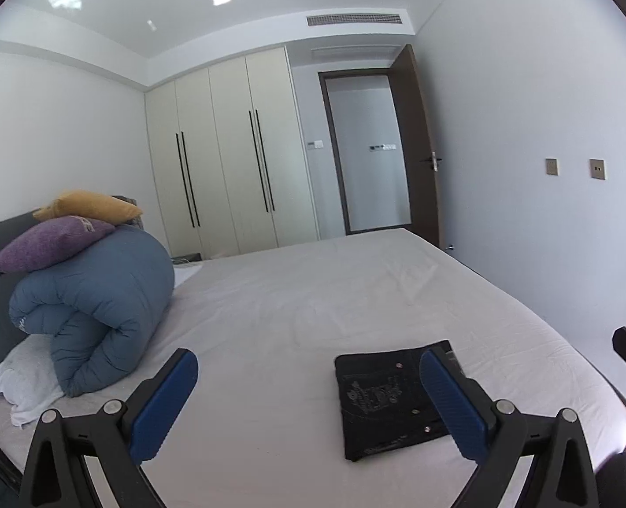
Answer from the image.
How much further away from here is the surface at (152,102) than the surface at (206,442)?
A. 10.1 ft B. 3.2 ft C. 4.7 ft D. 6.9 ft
D

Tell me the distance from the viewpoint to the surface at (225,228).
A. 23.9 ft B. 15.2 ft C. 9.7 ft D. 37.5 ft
C

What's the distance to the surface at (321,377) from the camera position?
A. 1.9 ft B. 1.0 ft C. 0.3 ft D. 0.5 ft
A

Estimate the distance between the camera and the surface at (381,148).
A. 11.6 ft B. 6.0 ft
A

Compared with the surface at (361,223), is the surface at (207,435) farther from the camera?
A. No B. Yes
A

